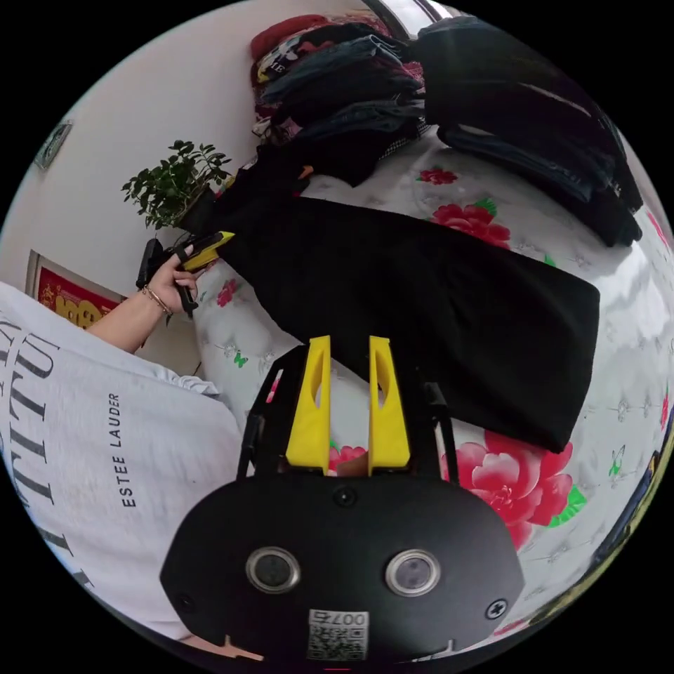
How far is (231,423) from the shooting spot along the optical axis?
30.4cm

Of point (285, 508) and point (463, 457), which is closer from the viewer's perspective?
point (285, 508)

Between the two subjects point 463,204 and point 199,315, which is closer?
point 463,204

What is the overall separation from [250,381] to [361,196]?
1.464ft

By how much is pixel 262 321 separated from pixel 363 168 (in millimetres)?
431

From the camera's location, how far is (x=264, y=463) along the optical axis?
0.06m

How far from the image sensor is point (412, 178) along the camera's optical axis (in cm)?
32.2

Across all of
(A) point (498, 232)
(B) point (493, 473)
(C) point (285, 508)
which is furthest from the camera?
(A) point (498, 232)

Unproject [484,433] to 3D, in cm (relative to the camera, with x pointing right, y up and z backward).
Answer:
(17.0, -10.5, -17.6)

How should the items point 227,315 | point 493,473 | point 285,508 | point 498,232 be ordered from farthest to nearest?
point 227,315 → point 498,232 → point 493,473 → point 285,508

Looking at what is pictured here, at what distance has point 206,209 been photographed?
558 mm

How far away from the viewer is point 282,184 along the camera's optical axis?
40.5 centimetres

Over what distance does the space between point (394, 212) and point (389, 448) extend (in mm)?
370

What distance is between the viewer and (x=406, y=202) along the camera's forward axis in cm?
31.0

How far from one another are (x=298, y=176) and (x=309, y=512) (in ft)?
2.07

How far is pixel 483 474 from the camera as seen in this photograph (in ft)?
0.52

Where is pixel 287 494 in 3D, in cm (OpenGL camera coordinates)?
(-1.4, -4.2, -4.4)

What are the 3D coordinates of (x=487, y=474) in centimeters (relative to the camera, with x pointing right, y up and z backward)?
(17.4, -15.4, -15.7)

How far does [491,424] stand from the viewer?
17.0 cm

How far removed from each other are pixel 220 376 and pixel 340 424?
285mm

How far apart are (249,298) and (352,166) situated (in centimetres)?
40.6

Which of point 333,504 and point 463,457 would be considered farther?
point 463,457

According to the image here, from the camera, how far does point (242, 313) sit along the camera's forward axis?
15.70 inches
